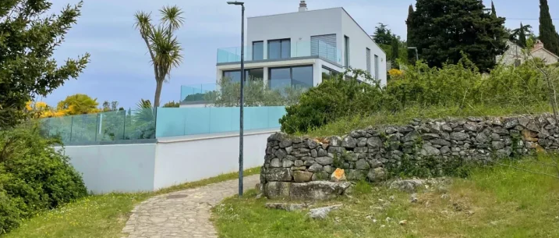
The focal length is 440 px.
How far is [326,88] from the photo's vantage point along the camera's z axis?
14.6 meters

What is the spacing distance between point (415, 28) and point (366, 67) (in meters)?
4.95

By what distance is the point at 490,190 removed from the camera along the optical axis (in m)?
9.37

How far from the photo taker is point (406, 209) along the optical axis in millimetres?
9018

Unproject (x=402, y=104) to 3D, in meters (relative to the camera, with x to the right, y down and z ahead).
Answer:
(3.79, -0.46, 13.69)

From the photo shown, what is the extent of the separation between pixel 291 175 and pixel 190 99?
14.6m

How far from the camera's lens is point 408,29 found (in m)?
47.1

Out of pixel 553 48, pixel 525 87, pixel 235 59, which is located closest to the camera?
pixel 525 87

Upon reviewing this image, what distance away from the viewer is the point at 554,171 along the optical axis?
381 inches

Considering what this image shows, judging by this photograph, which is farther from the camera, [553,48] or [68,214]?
[553,48]

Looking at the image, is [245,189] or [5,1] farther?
[245,189]

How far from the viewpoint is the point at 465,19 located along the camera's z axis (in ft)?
93.1

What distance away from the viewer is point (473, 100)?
512 inches

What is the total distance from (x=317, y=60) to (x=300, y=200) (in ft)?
54.0

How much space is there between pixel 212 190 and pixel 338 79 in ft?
18.4

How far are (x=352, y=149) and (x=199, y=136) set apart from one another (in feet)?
20.8

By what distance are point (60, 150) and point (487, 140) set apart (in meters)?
12.8

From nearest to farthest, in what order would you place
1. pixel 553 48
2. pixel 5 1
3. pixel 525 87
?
1. pixel 5 1
2. pixel 525 87
3. pixel 553 48

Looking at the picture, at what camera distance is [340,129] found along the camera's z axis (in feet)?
40.3

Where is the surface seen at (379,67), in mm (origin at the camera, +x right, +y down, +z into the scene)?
(8273, -4275, 36805)

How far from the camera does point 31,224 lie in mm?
10236

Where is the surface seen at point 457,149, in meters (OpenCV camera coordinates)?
(4.42, 0.76, 11.07)
